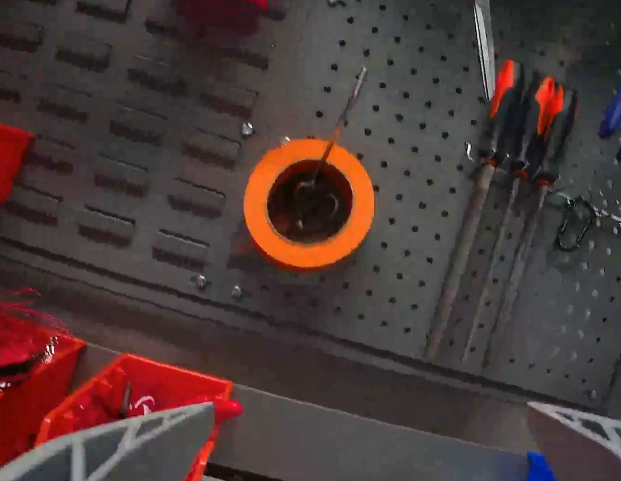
- What's the range from the camera to the surface at 513,133? Answer in centimeters. A rough figure will do. Write numbers in words.
- Forty-three centimetres.
- How far do you reckon the surface at 354,407 is from the surface at 314,251? Answer in centimeters. A rough figure will do. Write numbers in words.
- Nineteen centimetres.
- Checking: how far is the surface at 303,222 from my camera right now? Answer in centimeters. A rough figure will do. Write numbers in words.
- Forty-two centimetres.
- How far is the surface at 424,113 from where the picture was taken? Answer in centimeters. A rough figure will do. Write numbers in words.
- Forty-six centimetres.
- Which is the more distant of the surface at 314,251 and the surface at 354,407?
- The surface at 354,407.
- Range to the surface at 216,47? Answer in centimeters. A rough figure will do. Write numbers in words.
- Forty-four centimetres.
